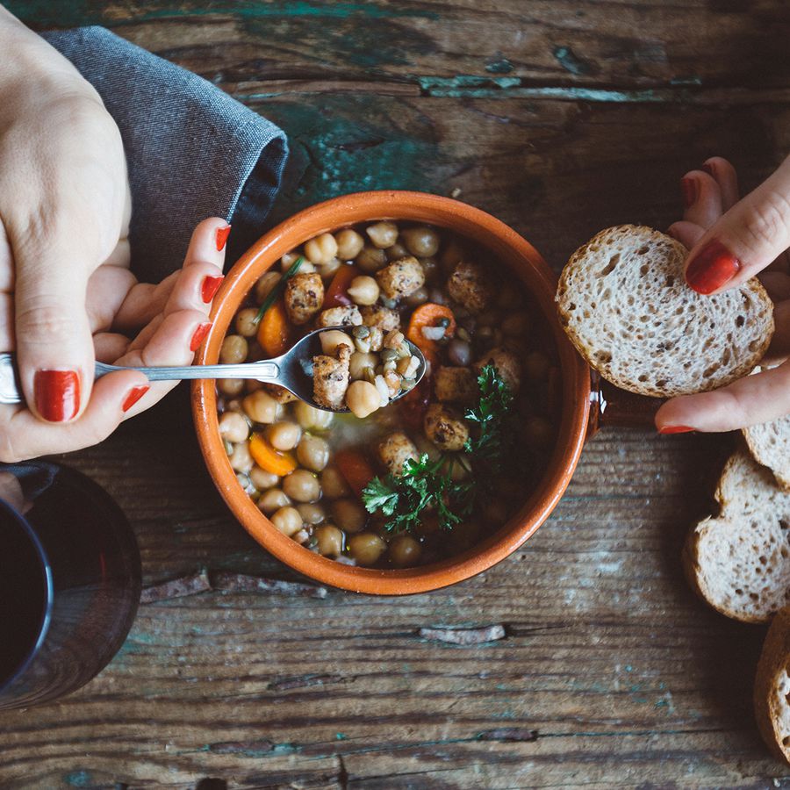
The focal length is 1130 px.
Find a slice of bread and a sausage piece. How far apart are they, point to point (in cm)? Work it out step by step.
Slice of bread: pixel (658, 316), depth ≈ 39.4 cm
Sausage piece: pixel (331, 378), depth ≈ 39.5 cm
Difference across the image ≈ 11.7 cm
Depth difference = 39.5 - 39.4 = 0.1 cm
Straight-line distance = sqrt(difference across the image^2 + depth difference^2) = sqrt(11.7^2 + 0.1^2) = 11.7 cm
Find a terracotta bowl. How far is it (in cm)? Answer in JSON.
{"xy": [519, 269], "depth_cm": 40.4}
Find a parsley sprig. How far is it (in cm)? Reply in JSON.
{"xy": [438, 470], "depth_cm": 40.9}
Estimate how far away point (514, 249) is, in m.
0.396
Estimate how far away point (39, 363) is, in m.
0.350
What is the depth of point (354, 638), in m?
0.418
